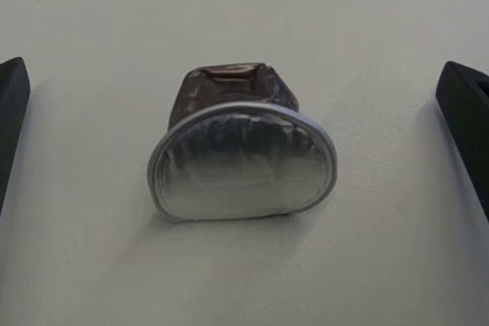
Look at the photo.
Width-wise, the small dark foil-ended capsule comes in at 32 mm.
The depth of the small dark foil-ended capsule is 102 mm.
